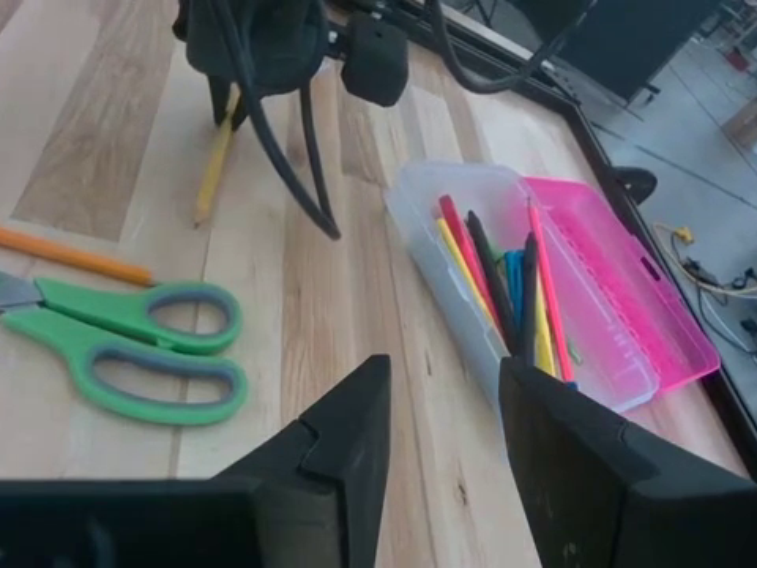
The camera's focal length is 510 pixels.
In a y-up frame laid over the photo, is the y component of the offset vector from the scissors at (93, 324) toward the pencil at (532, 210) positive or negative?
Positive

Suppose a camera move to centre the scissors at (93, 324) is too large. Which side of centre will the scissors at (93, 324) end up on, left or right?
Right

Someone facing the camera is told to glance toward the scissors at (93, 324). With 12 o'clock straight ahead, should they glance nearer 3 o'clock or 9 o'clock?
3 o'clock

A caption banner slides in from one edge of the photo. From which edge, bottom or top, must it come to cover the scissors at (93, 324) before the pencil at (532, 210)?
Bottom

